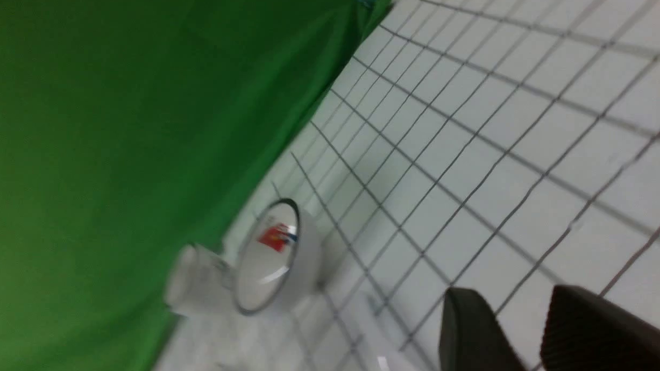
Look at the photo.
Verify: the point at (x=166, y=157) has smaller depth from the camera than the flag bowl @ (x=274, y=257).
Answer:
nope
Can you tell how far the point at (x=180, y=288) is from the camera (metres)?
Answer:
About 0.527 m from the camera.
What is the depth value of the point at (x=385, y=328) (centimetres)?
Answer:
Around 34.4 cm.
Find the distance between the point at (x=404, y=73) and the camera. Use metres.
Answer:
Its depth is about 0.529 m.
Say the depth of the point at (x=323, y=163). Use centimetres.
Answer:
It's roughly 55.4 cm from the lens.
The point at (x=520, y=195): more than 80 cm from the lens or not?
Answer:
nope
